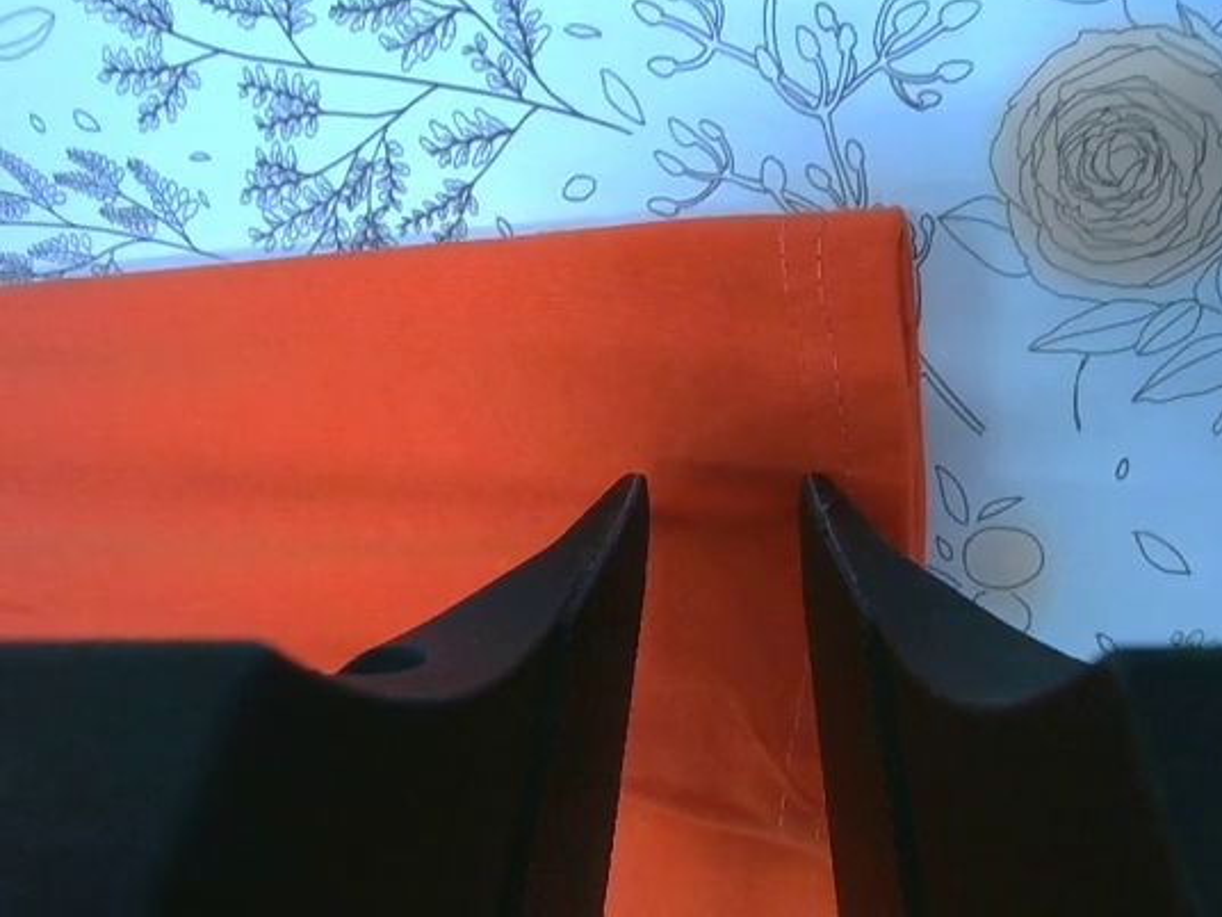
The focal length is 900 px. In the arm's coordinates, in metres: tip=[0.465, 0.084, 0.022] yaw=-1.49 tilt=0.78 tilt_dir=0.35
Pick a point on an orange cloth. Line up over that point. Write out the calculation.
Orange cloth: pixel (286, 450)
Going straight down, the gripper lands at: (728, 488)
Gap right in the picture ≈ -0.091 m
Gap up in the picture ≈ 0.001 m
Picture right, in the arm's axes = (cos(yaw), sin(yaw)) = (cos(-1.49), sin(-1.49)) = (0.081, -0.997)
Picture up, in the arm's axes = (-sin(yaw), cos(yaw)) = (0.997, 0.081)
Move = gap right × picture right + gap up × picture up = -0.091 × (0.081, -0.997) + 0.001 × (0.997, 0.081) = (-0.006, 0.091) m
Target = tip + move = (0.465, 0.084) + (-0.006, 0.091) = (0.459, 0.175) m
Distance to move = √((-0.006)² + 0.091²) = 0.091 m
Lined up before the move (within 0.02 m)? 0.091 ≥ 0.02, so no
